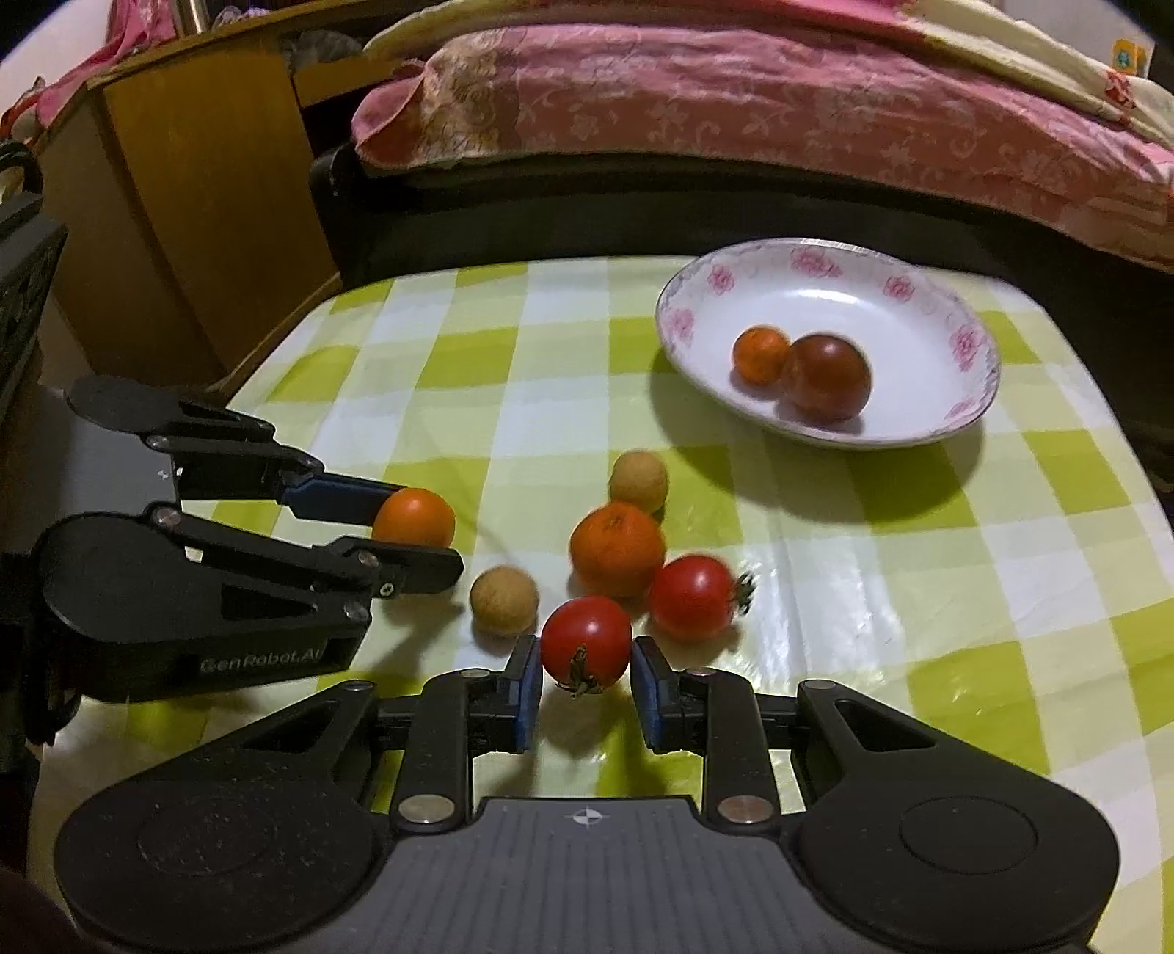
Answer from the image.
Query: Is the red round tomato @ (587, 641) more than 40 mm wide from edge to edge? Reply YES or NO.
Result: NO.
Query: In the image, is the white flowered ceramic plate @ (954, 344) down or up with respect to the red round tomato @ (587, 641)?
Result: up
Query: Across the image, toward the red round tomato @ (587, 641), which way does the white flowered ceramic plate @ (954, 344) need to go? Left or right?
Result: left
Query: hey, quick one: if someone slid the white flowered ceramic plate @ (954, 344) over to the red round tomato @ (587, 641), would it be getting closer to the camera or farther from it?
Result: closer
